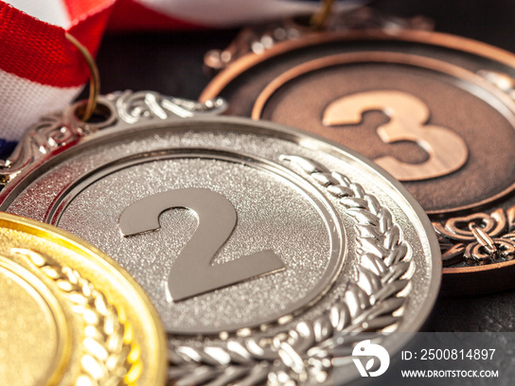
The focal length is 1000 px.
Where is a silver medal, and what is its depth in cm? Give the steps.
Position in the image: (238, 243)
Edge pixels: (22, 141), (416, 330)
Size in the image = sqrt((416 - 22)^2 + (330 - 141)^2) = 437 px
Physical size ≈ 6.2 cm
Depth = focal length * physical size / size in the image = 1000 * 6.2 / 437 = 14.2 cm
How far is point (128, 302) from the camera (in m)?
0.13
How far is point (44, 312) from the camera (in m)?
0.13
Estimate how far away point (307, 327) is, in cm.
13.1
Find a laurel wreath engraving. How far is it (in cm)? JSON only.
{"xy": [307, 339], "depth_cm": 13.0}
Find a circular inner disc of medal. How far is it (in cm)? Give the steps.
Position in the image: (213, 249)
Edge pixels: (62, 203), (341, 263)
Size in the image = sqrt((341 - 62)^2 + (263 - 203)^2) = 285 px
Physical size ≈ 4.1 cm
Depth = focal length * physical size / size in the image = 1000 * 4.1 / 285 = 14.4 cm
